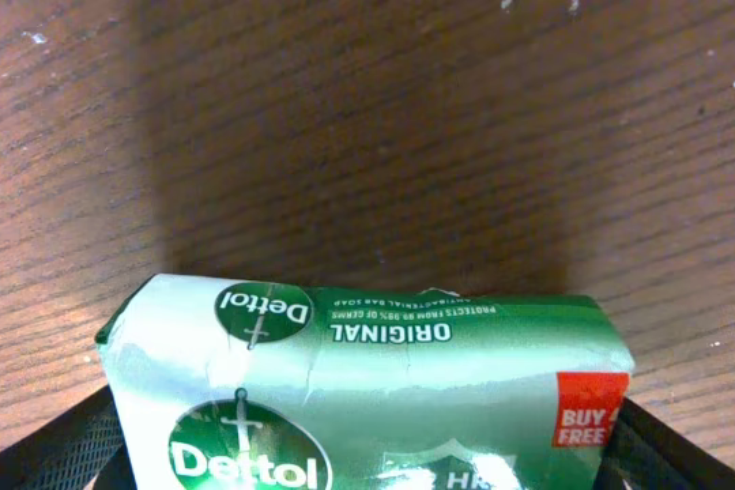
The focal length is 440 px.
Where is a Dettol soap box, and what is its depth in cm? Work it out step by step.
Position in the image: (291, 387)
Opposite edges: (109, 380), (624, 391)
Size in the image = sqrt((624 - 109)^2 + (391 - 380)^2) = 515 px
True size ≈ 8.1 cm
Distance = focal length * true size / size in the image = 440 * 8.1 / 515 = 6.9 cm
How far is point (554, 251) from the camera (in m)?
0.089
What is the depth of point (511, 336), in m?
0.070
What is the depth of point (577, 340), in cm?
7.0
